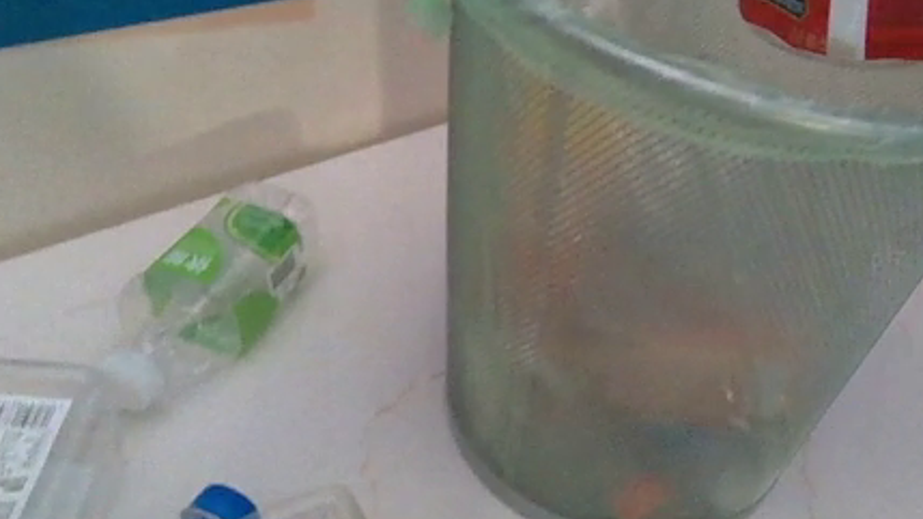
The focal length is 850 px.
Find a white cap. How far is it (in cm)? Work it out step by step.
Pixel: (138, 380)
Opposite edges: (120, 350), (150, 407)
Size in pixels = √((150 - 120)² + (407 - 350)²) = 64 px
True size ≈ 3.3 cm
Distance = focal length × true size / size in pixels = 850 × 3.3 / 64 = 43.8 cm
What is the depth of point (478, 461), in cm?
45.2
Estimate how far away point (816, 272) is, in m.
0.288
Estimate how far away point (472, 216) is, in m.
0.333
